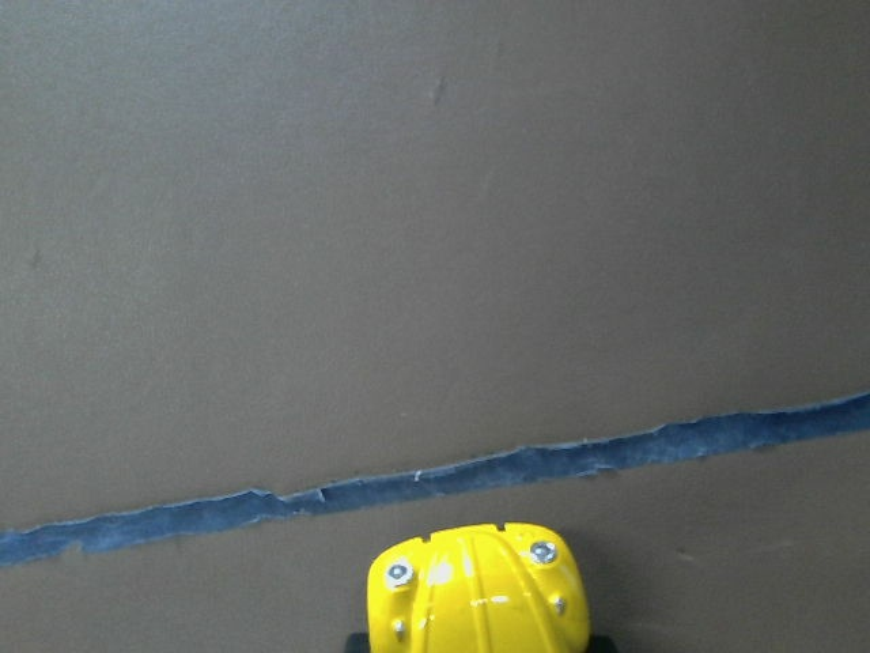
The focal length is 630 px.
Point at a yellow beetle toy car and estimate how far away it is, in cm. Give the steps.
Location: (484, 588)
Edges: (367, 587), (582, 587)
Size in pixels = 582 − 367 = 215 px
Real size ≈ 4.5 cm
Depth = focal length × real size / size in pixels = 630 × 4.5 / 215 = 13.2 cm
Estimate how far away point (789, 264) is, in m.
0.165
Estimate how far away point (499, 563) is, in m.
0.131
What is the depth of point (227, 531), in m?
0.168
